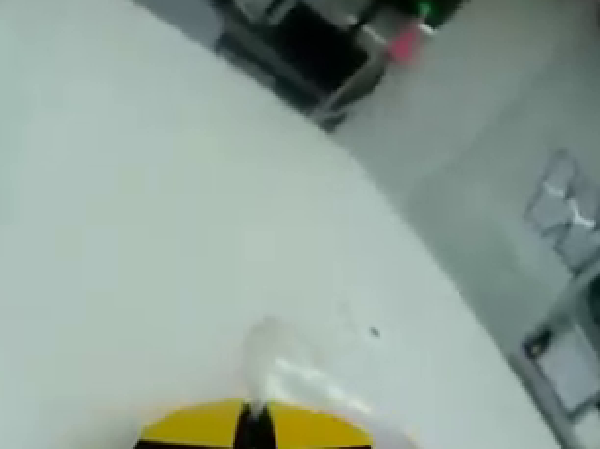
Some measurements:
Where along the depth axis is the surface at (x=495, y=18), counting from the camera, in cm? Approximately 233.6 centimeters.
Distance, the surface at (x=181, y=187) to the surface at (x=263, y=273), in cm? Approximately 6.6 centimeters.
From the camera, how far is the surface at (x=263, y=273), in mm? Approximately 227 millimeters.
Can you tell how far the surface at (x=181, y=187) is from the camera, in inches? Approximately 8.7 inches.
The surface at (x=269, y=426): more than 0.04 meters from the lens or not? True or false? True.
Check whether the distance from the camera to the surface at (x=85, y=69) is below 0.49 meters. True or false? True.
